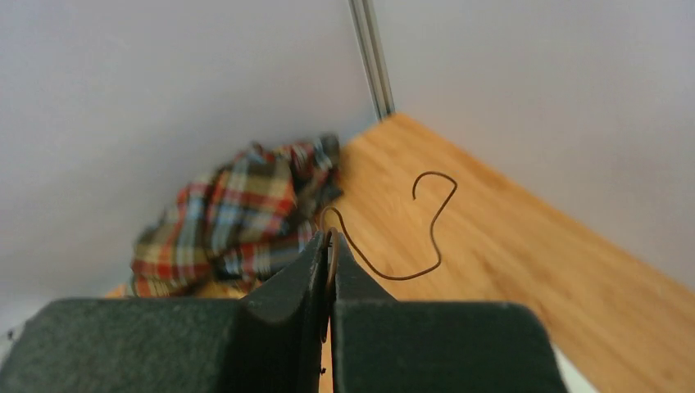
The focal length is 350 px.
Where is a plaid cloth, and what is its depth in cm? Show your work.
Pixel: (235, 229)
Endpoints: (126, 293), (338, 163)
Size in pixels = √((338 − 126)² + (293 − 163)²) = 249 px
True size ≈ 36.9 cm
Distance from the camera = focal length × true size ÷ size in pixels = 350 × 36.9 ÷ 249 = 51.9 cm
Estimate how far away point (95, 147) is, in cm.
52.4
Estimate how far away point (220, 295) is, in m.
0.543
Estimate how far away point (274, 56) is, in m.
0.584
